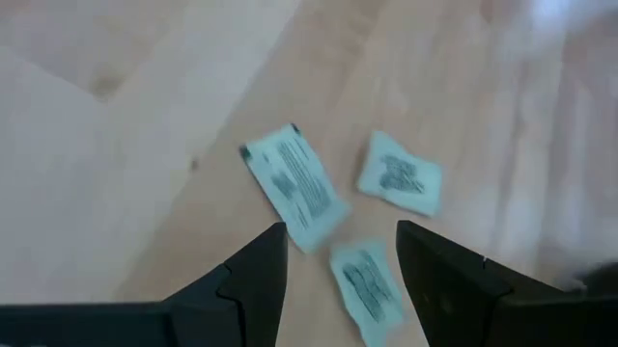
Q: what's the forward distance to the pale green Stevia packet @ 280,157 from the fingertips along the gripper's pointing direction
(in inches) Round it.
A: Close to 2 in.
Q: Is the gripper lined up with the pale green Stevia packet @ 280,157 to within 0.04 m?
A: Yes
